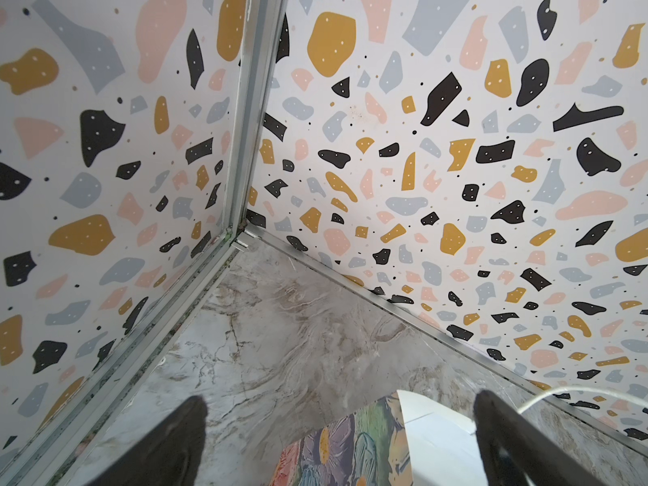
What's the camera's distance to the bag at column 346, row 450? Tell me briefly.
Roughly 196 millimeters from the viewpoint.
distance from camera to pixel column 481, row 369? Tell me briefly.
About 541 millimeters.
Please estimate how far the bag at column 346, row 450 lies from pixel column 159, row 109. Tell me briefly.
Roughly 332 millimeters in a straight line.
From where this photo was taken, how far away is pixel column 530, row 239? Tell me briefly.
Roughly 409 millimeters.
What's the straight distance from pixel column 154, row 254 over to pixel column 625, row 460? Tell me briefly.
About 996 millimeters.
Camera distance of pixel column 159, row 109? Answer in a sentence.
That's 284 millimeters.
